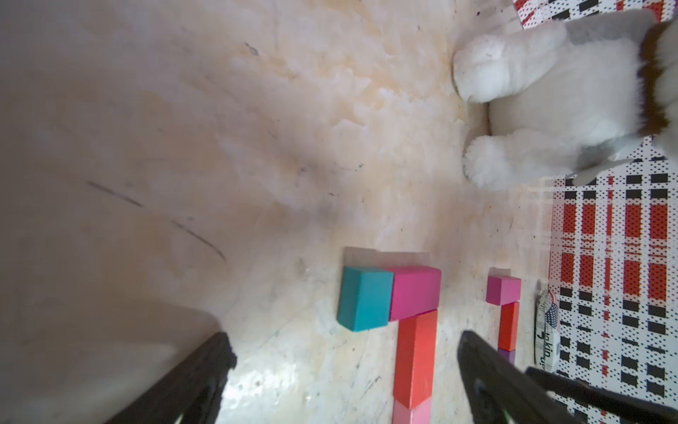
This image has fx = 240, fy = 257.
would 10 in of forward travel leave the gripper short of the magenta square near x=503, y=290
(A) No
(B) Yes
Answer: A
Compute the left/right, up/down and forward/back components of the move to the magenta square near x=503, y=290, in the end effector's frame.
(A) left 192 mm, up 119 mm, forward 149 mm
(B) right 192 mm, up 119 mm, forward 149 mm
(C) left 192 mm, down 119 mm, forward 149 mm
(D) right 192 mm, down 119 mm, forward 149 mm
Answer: D
